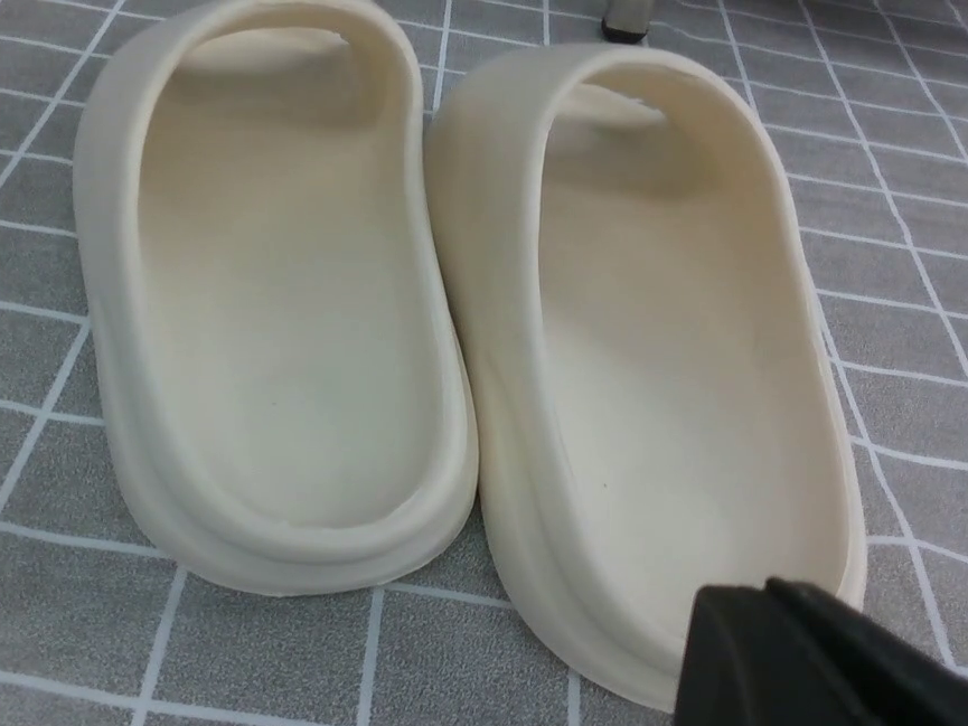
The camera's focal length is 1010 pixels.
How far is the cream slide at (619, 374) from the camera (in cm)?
27.1
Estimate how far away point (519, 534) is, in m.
0.236
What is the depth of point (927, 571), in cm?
27.2
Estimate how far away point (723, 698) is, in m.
0.101
